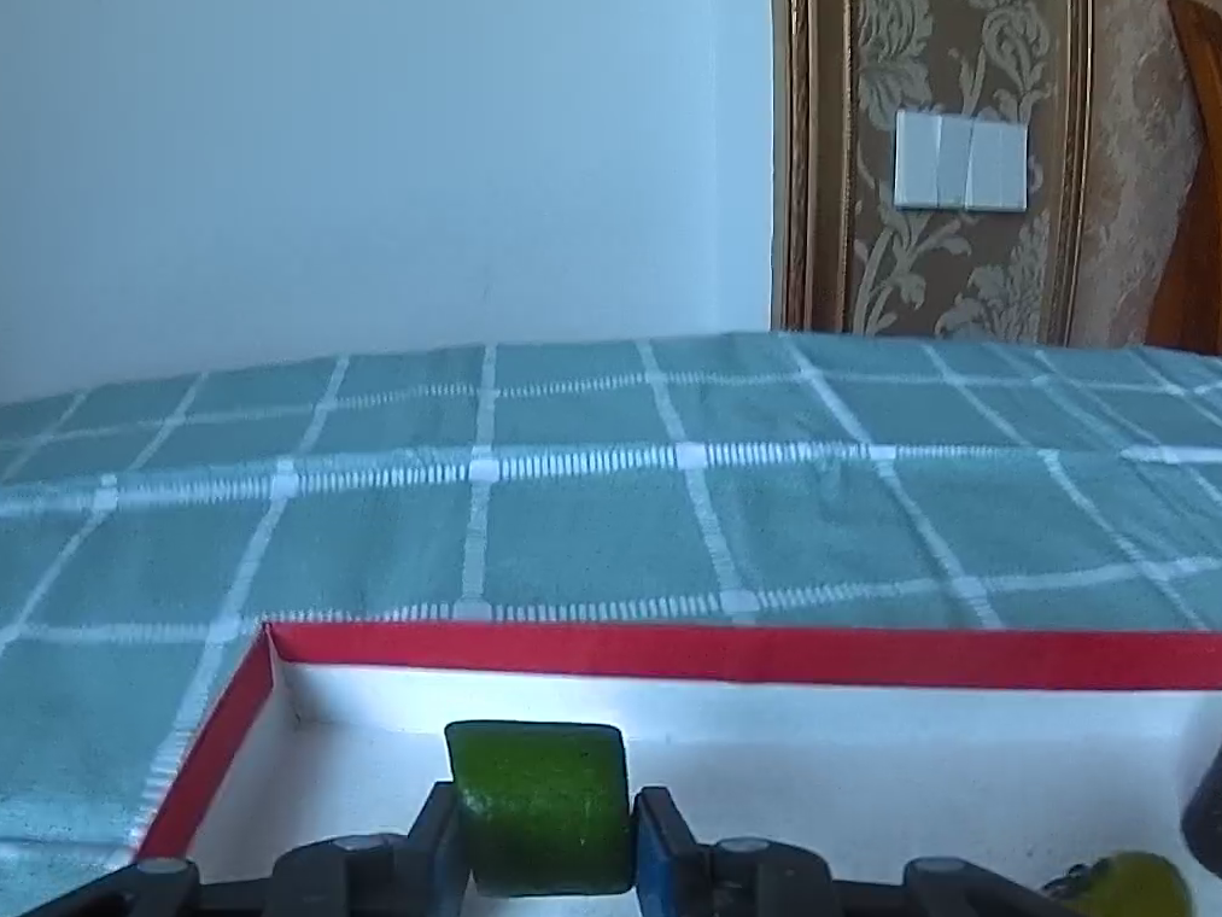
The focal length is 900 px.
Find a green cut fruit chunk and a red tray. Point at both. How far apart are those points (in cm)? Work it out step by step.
Green cut fruit chunk: pixel (541, 806), depth ≈ 13.4 cm
Red tray: pixel (764, 655), depth ≈ 23.1 cm
Difference across the image ≈ 5.9 cm
Depth difference = 23.1 − 13.4 = 9.7 cm
Distance = √(difference across the image² + depth difference²) = √(5.9² + 9.7²) = 11.4 cm
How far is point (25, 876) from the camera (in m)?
0.205
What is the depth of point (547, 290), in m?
0.758
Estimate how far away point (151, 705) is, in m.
0.268
